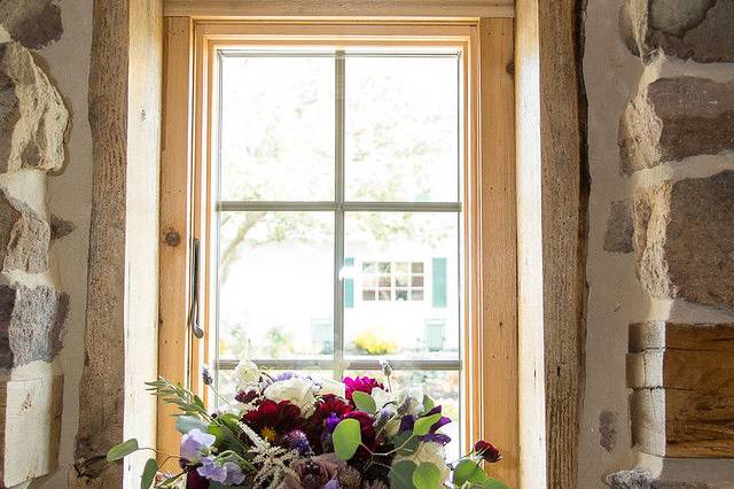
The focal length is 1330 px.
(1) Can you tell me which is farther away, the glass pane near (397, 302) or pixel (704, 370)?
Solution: The glass pane near (397, 302).
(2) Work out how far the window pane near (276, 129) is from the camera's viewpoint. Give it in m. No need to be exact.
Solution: 2.0m.
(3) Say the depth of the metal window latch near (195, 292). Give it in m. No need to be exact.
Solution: 2.0m.
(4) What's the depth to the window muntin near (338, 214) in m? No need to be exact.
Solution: 2.0m.
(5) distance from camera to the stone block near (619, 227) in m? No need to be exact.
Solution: 1.8m.
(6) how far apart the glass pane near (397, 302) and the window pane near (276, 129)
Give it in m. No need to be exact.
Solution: 0.3m.
